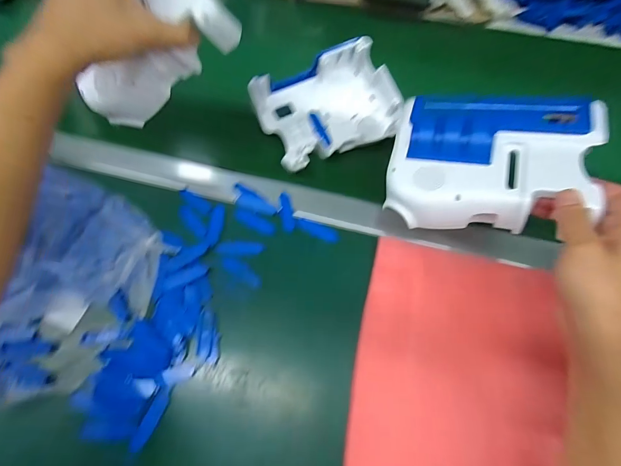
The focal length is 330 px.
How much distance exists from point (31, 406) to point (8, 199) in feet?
0.791

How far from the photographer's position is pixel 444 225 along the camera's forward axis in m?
0.322

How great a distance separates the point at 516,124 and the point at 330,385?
31.3cm

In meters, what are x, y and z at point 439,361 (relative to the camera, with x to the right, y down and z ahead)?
(0.134, 0.134, 0.347)

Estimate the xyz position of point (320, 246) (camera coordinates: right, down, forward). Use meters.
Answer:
(0.012, 0.016, 0.401)

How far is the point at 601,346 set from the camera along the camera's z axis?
0.230 m

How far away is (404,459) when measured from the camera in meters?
0.317

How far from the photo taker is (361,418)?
13.09 inches

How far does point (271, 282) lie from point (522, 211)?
26.2cm

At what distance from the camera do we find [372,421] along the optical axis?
0.331m

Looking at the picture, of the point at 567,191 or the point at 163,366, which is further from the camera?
the point at 163,366

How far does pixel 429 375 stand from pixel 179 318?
0.277 metres

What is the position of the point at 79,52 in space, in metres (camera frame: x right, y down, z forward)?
(-0.167, -0.131, 0.241)

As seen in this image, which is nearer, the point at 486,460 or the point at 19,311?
the point at 486,460

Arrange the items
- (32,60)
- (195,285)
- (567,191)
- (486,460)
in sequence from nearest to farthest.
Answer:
1. (32,60)
2. (567,191)
3. (486,460)
4. (195,285)

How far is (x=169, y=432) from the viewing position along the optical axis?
335mm

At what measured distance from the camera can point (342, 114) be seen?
0.484 metres

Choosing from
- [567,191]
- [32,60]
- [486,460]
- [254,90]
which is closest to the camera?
[32,60]

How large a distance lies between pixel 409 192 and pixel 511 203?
8.6 cm

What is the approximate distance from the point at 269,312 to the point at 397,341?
14.5 centimetres

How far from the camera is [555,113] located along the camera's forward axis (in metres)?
0.301

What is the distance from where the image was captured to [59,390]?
355 mm

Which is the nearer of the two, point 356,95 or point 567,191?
point 567,191
